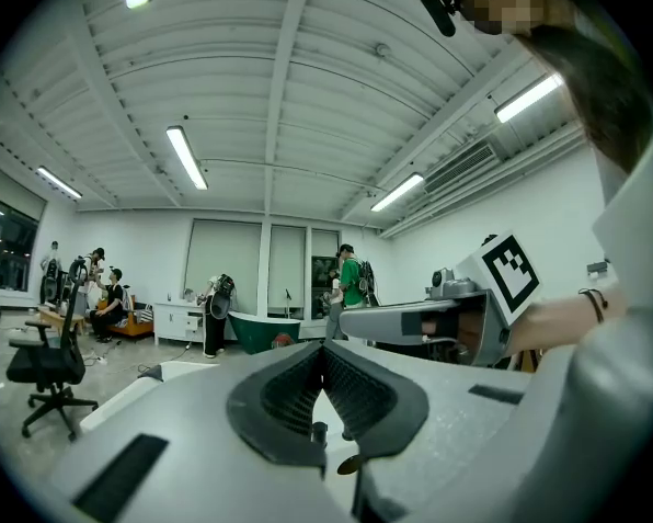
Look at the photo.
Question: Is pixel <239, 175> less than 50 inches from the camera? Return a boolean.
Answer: False

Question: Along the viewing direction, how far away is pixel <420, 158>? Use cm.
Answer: 204.2 centimeters.

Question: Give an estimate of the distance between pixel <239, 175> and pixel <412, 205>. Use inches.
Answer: 136.1 inches.

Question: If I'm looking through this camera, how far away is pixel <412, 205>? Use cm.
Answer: 329.3 centimeters.

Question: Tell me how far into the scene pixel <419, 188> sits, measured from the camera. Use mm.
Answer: 2726 millimeters.

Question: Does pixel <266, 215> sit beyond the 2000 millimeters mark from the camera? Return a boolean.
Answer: True

